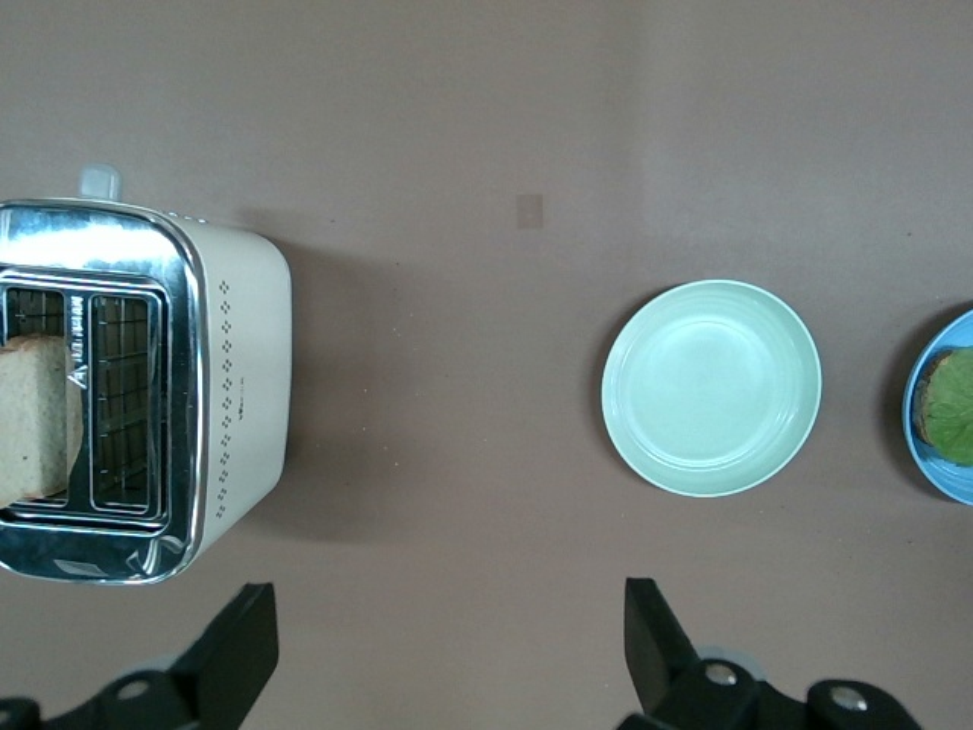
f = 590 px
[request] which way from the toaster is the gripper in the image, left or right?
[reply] right
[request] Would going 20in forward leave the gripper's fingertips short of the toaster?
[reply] no
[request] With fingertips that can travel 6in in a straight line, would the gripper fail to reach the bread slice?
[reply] yes
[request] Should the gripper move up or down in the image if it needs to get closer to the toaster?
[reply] up
